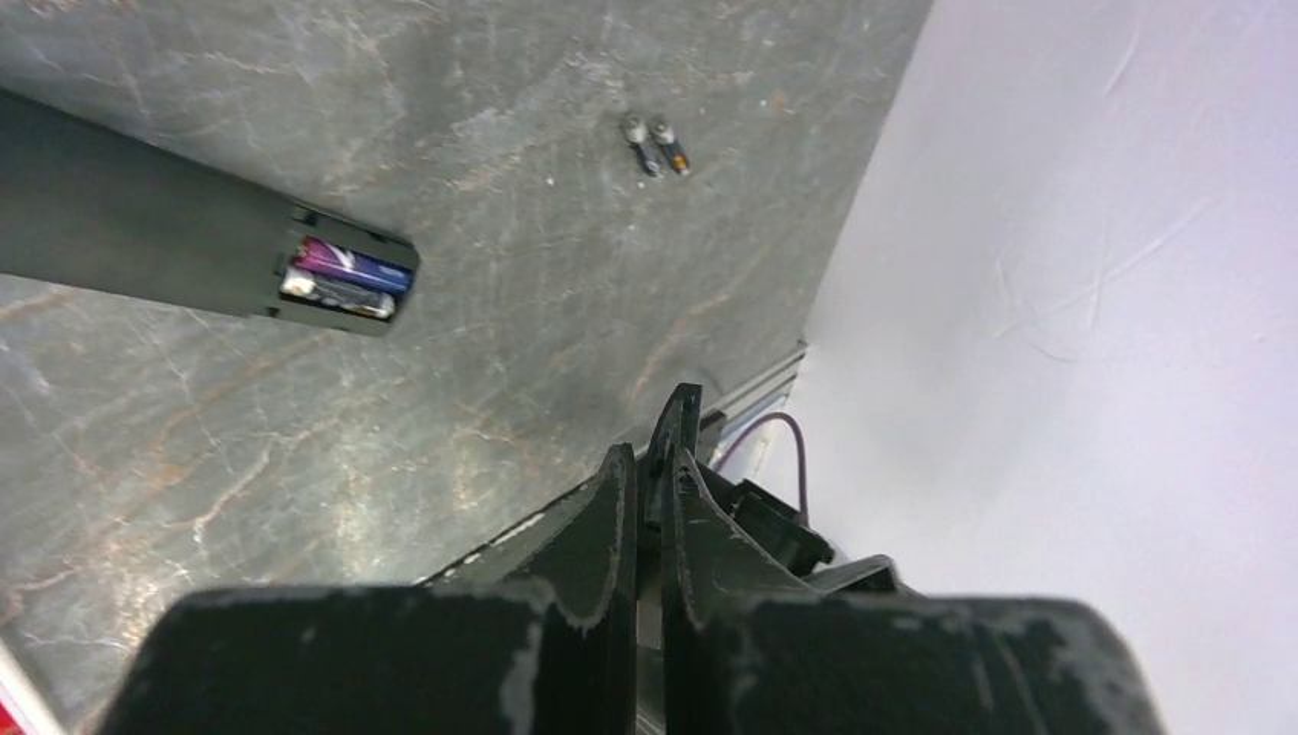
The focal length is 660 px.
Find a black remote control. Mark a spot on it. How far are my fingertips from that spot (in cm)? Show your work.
Where the fingertips would meet: pixel (650, 452), depth ~ 14.9 cm
Black remote control: pixel (138, 230), depth ~ 16.1 cm
Forward = object depth - fingertip depth = 16.1 - 14.9 = 1.2 cm
Right of the fingertips ~ -12.6 cm
Down from the fingertips ~ -5.3 cm
Distance = sqrt(forward**2 + right**2 + down**2) = sqrt(1.2**2 + (-12.6)**2 + (-5.3)**2) = 13.7 cm
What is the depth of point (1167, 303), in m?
0.590
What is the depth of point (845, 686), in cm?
3.1
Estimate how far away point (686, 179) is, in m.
0.389
